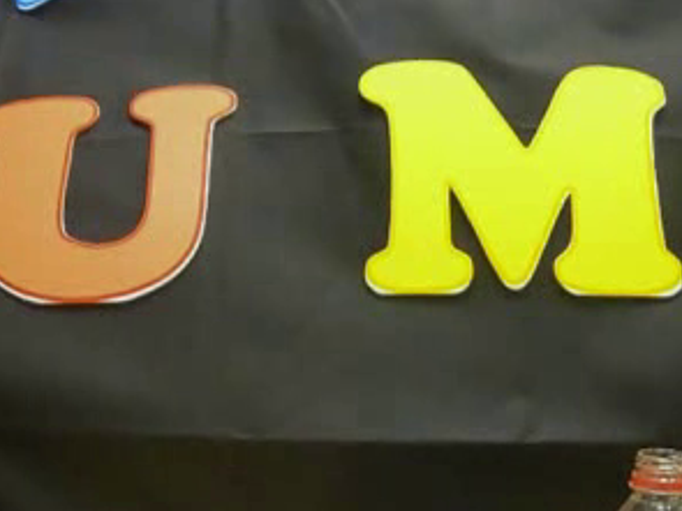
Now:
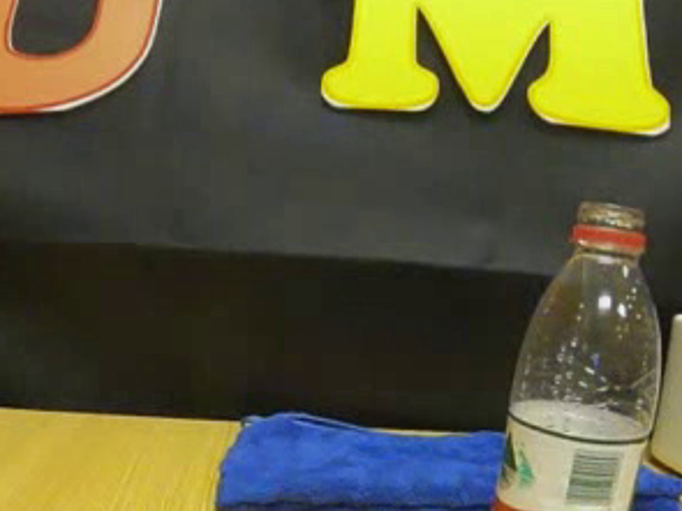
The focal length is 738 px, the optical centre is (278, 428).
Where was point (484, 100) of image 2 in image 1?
[515, 278]
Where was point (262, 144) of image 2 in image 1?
[314, 333]
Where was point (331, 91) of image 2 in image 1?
[375, 277]
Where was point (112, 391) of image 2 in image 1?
out of view
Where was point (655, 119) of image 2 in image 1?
[670, 280]
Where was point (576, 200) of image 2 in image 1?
[602, 366]
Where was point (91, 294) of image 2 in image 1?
[162, 477]
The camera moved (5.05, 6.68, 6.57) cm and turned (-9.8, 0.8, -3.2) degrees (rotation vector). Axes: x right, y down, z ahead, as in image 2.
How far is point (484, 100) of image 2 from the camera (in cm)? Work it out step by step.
Same point in image 1: (515, 278)
Lens distortion: too large to triangulate
Estimated depth ≈ 59.8 cm
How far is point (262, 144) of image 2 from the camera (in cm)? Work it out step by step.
Same point in image 1: (314, 333)
Lens distortion: too large to triangulate
Estimated depth ≈ 63.2 cm
